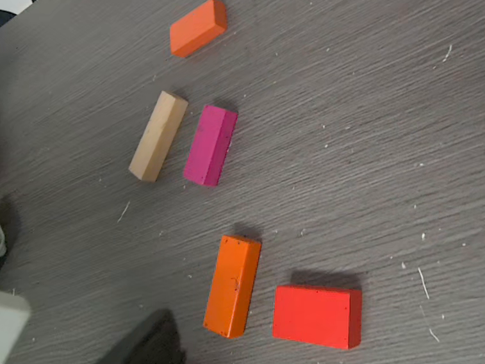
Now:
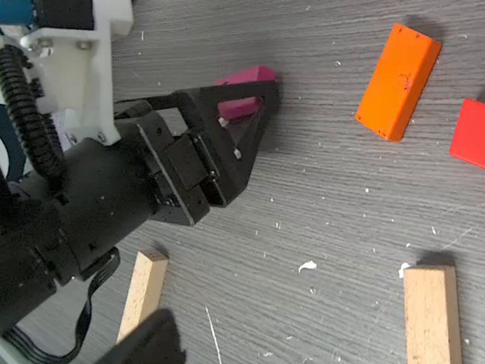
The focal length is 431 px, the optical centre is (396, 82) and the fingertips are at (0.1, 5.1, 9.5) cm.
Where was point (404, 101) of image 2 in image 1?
[237, 300]
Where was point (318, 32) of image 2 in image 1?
[171, 252]
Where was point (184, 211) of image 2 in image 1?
out of view
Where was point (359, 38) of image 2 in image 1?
[203, 250]
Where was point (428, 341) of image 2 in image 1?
out of view
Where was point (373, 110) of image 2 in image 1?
[216, 315]
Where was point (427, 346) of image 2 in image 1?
out of view
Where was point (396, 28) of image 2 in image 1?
[223, 239]
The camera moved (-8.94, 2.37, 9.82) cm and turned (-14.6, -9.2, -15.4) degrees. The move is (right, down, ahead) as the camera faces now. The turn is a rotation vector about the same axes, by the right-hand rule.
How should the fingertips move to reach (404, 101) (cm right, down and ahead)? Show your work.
Match in image 1: (237, 300)
Lens distortion: small
Corrected for the turn = (237, 300) rotated by (14.6, 9.2, 15.4) degrees = (289, 135)
Disparity in x = 289 - 404 = -115 px
Pixels from centre = 289 - 396 = -107 px
Depth = (focal length * move right - pixels from centre * move ahead) / disparity = (431 * (-8.94) - (-107) * 9.82) / (-115) = (-3853.14 - (-1050.74)) / (-115) = -2802.4 / (-115) = 24.4 cm
Right of the camera = (x - centre x) * depth / focal length = (404 - 396) * 24.4 / 431 = 0.5 cm
Down from the camera = (y - centre y) * depth / focal length = (101 - 82) * 24.4 / 431 = 1.1 cm
From the fingertips = (right, down, depth) - fingertips = (0.5, 1.1, 24.4) - (0.1, 5.1, 9.5) = (0.4, -4.0, 14.9) cm
Would closing now pinch that exact spot? no
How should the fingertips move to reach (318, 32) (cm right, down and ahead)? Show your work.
Match in image 1: (171, 252)
Lens distortion: small
Corrected for the turn = (171, 252) rotated by (14.6, 9.2, 15.4) degrees = (242, 80)
Disparity in x = 242 - 318 = -76 px
Pixels from centre = 242 - 396 = -154 px
Depth = (focal length * move right - pixels from centre * move ahead) / disparity = (431 * (-8.94) - (-154) * 9.82) / (-76) = (-3853.14 - (-1512.28)) / (-76) = -2340.86 / (-76) = 30.8 cm
Right of the camera: about -5.6 cm
Down from the camera: about -3.4 cm
From the fingertips = (right, down, depth) - fingertips = (-5.6, -3.4, 30.8) - (0.1, 5.1, 9.5) = (-5.7, -8.5, 21.3) cm
Would closing now pinch that exact spot? no
